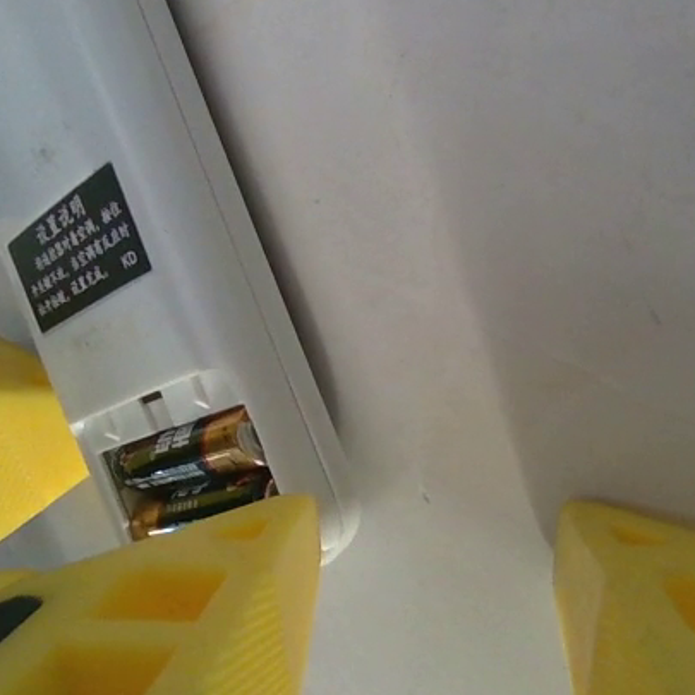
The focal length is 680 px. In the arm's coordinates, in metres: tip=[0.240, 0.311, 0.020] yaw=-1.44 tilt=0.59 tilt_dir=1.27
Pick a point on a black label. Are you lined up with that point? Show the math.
Black label: pixel (83, 251)
Going straight down, the gripper lands at: (462, 505)
Gap right in the image ≈ -0.058 m
Gap up in the image ≈ 0.036 m
Image right, in the arm's axes = (cos(yaw), sin(yaw)) = (cos(-1.44), sin(-1.44)) = (0.130, -0.991)
Image up, in the arm's axes = (-sin(yaw), cos(yaw)) = (0.991, 0.130)
Move = gap right · image right + gap up · image up = -0.058 · (0.130, -0.991) + 0.036 · (0.991, 0.130) = (0.028, 0.062) m
New position = tip + move = (0.240, 0.311) + (0.028, 0.062) = (0.268, 0.373) m
Length of the move = √(0.028² + 0.062²) = 0.068 m
Lined up (within 0.02 m)? 0.068 ≥ 0.02, so no
